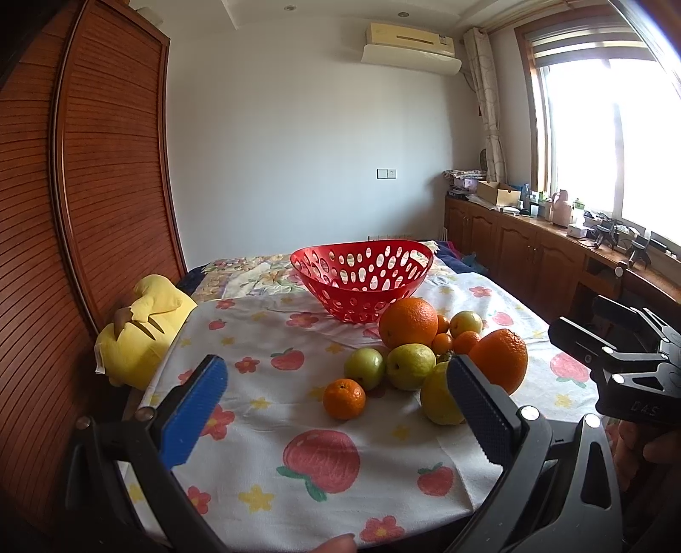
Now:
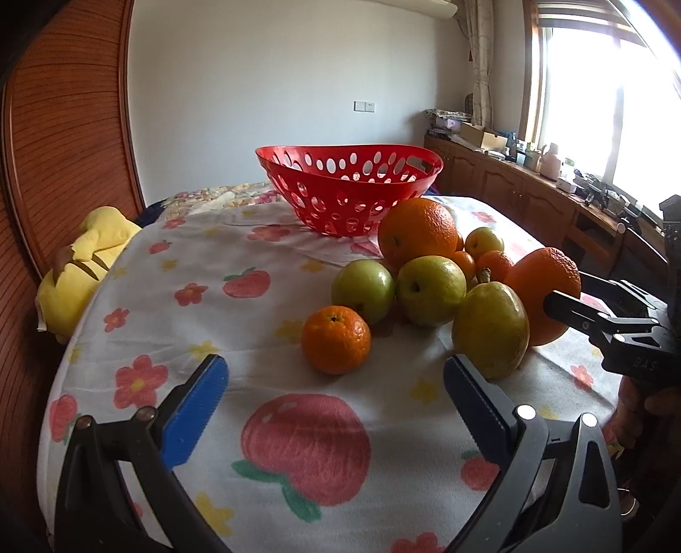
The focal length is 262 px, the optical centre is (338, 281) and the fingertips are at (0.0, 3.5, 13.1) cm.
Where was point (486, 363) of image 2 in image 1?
[439, 416]
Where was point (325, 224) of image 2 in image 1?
[344, 315]
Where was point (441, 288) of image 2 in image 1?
[412, 367]
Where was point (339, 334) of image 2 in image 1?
[344, 395]
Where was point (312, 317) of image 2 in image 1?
[330, 385]
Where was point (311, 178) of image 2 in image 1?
[331, 289]
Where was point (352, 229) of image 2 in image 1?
[364, 319]
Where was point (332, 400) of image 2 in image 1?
[339, 434]
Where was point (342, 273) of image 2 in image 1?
[351, 357]
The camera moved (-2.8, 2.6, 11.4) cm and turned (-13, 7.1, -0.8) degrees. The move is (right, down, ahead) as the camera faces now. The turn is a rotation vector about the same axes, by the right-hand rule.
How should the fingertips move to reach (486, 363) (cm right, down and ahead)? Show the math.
Match in image 1: (439, 416)
Lens distortion: noticeable, but triangulation still works here
Corrected for the turn = (439, 416) rotated by (13, -7.1, 0.8) degrees = (395, 345)
Disparity in x = 395 − 486 = -91 px
Pixels from centre = 395 − 338 = 57 px
Depth = (focal length × move right − pixels from centre × move ahead) / disparity = (262 × (-2.8) − 57 × 11.4) / (-91) = (-733.6 − 649.8) / (-91) = -1383.4 / (-91) = 15.2 cm
Right of the camera ≈ 10.1 cm
Down from the camera ≈ 5.6 cm
From the fingertips = (right, down, depth) − fingertips = (10.1, 5.6, 15.2) − (0.0, 3.5, 13.1) = (10.1, 2.1, 2.1) cm
Between the fingers? no
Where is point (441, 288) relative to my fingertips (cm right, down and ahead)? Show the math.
Match in image 1: (412, 367)
Lens distortion: small
Corrected for the turn = (412, 367) rotated by (13, -7.1, 0.8) degrees = (375, 304)
Disparity in x = 375 − 441 = -66 px
Pixels from centre = 375 − 338 = 37 px
Depth = (focal length × move right − pixels from centre × move ahead) / disparity = (262 × (-2.8) − 37 × 11.4) / (-66) = (-733.6 − 421.8) / (-66) = -1155.4 / (-66) = 17.5 cm
Right of the camera ≈ 7.3 cm
Down from the camera ≈ 0.5 cm
From the fingertips = (right, down, depth) − fingertips = (7.3, 0.5, 17.5) − (0.0, 3.5, 13.1) = (7.3, -3.0, 4.4) cm
Between the fingers? no
